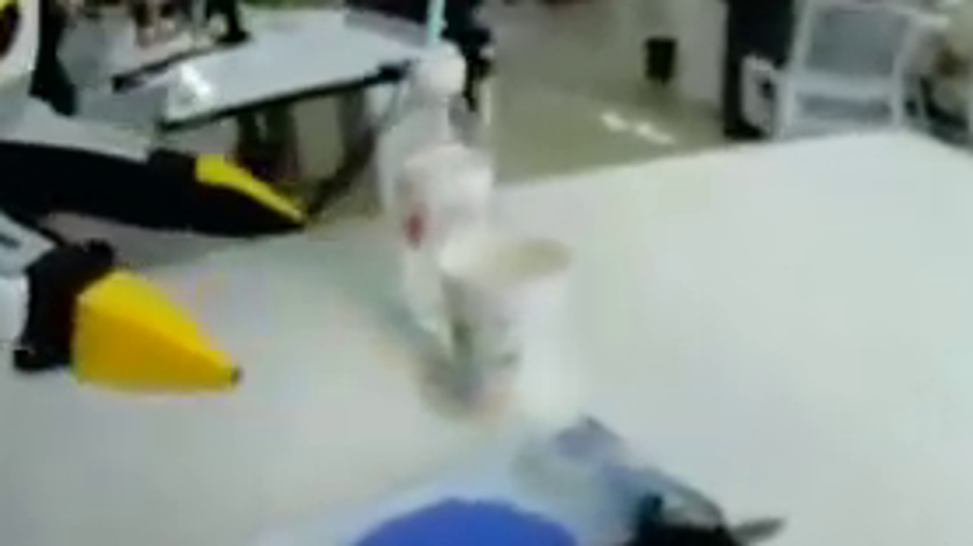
[request] how wide the paper cup at 533,376 is?
[reply] 65 mm
[request] Please tell me how long the paper cup at 533,376 is.
[reply] 98 mm
[request] From this vantage point, how far off is the paper cup at 533,376?
[reply] 402 mm
